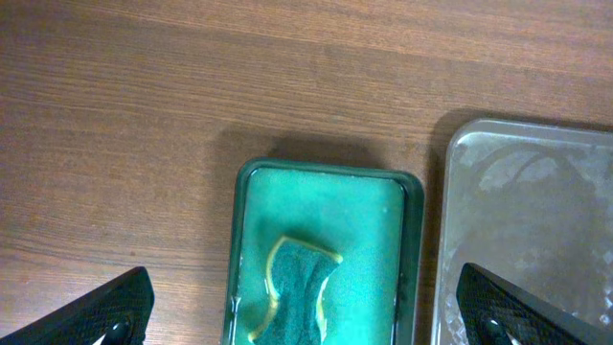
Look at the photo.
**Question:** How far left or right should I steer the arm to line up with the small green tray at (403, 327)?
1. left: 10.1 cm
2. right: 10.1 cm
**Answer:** 2.

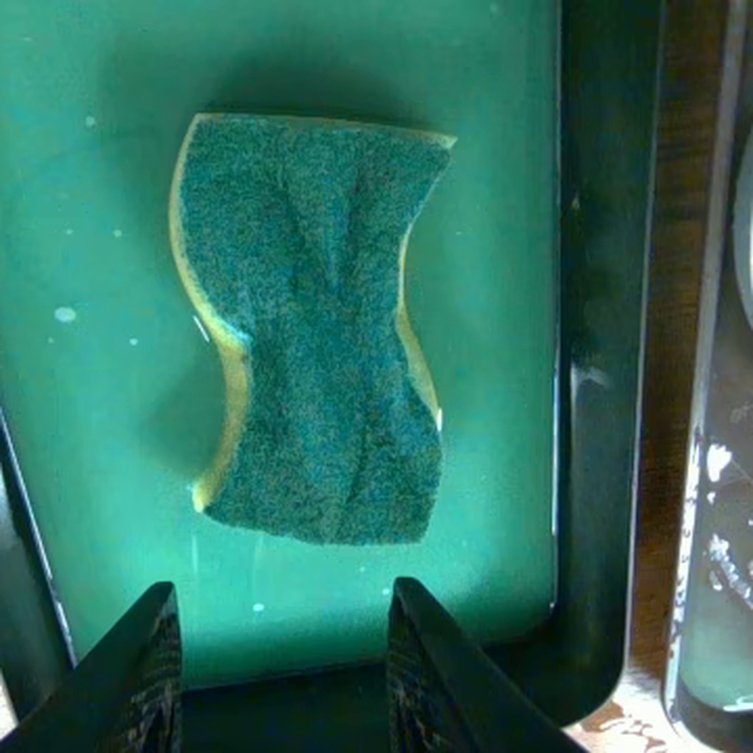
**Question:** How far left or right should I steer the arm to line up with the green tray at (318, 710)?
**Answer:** Right: 1.1 cm

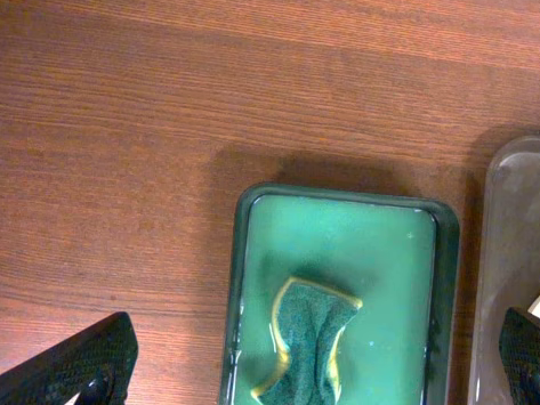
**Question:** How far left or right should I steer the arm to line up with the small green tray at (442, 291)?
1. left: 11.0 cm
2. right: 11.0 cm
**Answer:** 2.

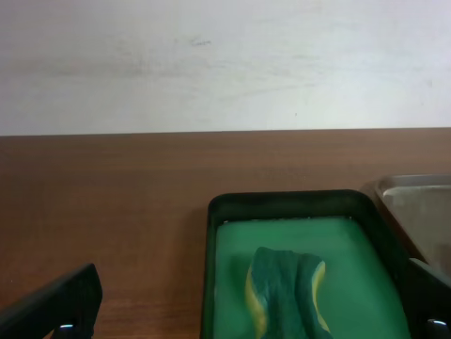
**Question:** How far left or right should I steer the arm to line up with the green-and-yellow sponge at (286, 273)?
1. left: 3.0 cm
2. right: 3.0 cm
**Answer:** 2.

